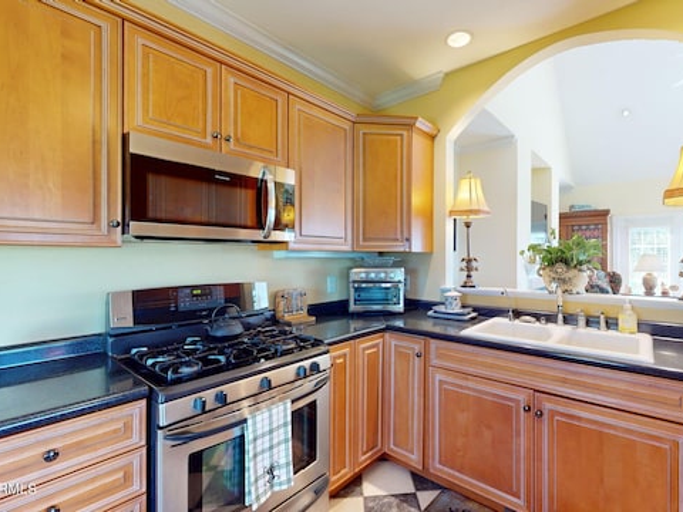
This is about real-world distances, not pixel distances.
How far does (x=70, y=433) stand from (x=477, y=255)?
3.88 m

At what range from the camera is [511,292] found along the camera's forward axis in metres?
2.22

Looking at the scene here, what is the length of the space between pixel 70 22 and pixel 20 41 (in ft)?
0.60

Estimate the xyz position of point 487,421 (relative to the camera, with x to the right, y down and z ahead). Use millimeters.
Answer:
(738, 829, 1674)

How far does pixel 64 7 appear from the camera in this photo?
1.38 metres

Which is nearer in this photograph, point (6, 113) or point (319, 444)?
point (6, 113)

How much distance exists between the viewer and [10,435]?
1.02 metres

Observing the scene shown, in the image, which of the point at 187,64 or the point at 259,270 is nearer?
the point at 187,64

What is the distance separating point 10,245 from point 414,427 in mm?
1987

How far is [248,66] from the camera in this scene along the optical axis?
185 centimetres

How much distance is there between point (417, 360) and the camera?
1956 mm

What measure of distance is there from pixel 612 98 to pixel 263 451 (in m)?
6.42

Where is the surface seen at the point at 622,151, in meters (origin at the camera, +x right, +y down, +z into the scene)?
(4.80, -1.78, 5.42)

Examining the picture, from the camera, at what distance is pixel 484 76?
230 centimetres

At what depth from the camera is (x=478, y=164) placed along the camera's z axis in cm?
405

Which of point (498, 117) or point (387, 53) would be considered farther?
point (498, 117)

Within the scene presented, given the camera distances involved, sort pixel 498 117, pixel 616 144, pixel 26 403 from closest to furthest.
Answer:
pixel 26 403, pixel 498 117, pixel 616 144

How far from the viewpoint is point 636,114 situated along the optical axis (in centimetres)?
492

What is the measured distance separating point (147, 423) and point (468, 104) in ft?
8.26

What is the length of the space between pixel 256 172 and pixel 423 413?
1.59 m

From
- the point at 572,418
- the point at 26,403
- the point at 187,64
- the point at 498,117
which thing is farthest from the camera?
the point at 498,117

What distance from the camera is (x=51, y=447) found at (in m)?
1.08

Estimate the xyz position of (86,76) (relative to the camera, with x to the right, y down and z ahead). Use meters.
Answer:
(-0.93, -0.66, 1.43)
